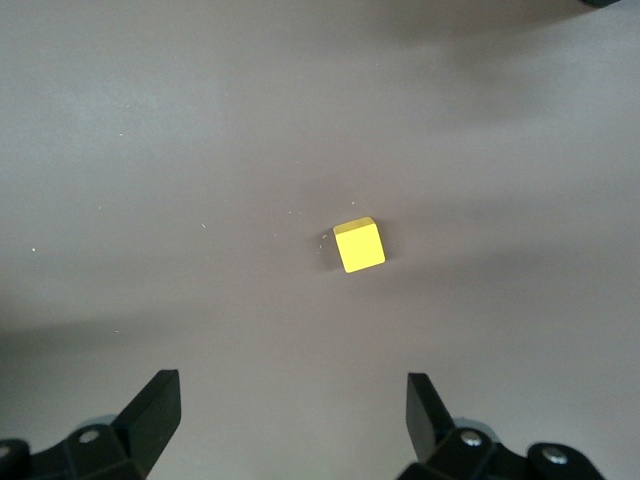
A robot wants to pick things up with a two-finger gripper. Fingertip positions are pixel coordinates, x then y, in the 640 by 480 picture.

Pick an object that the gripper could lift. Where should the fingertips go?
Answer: [[330, 249], [384, 233]]

